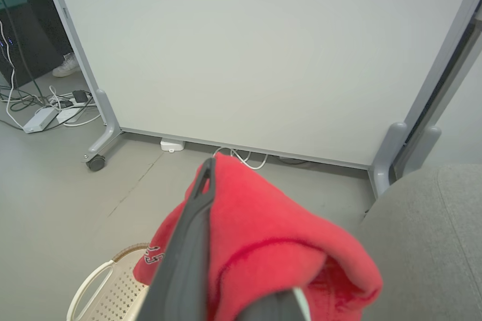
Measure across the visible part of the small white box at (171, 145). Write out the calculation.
Real size ≈ 9.3 cm
Edges: (160, 144), (183, 148)
Size in the image = √((183 − 160)² + (148 − 144)²) = 23 px
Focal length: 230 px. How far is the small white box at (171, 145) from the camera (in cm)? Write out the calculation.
Depth = focal length × real size / size in the image = 230 × 9.3 / 23 = 93.0 cm
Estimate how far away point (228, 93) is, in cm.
66.7
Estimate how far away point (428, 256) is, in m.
0.255
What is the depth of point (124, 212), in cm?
69.2
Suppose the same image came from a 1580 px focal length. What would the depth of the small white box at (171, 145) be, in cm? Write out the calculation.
Depth = focal length × real size / size in the image = 1580 × 9.3 / 23 = 638.9 cm
